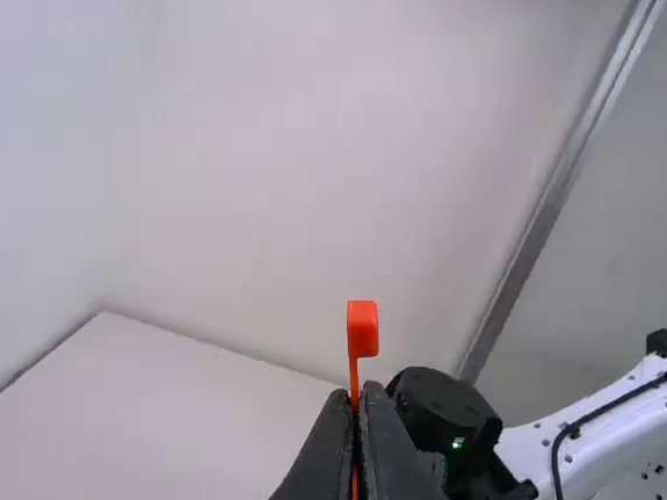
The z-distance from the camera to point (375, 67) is 0.836 meters.
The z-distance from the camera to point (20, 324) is 0.718 meters.
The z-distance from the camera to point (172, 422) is 0.753 meters.
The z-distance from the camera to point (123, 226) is 0.948 meters.
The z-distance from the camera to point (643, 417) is 0.343 meters.
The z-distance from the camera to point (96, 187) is 0.808 meters.
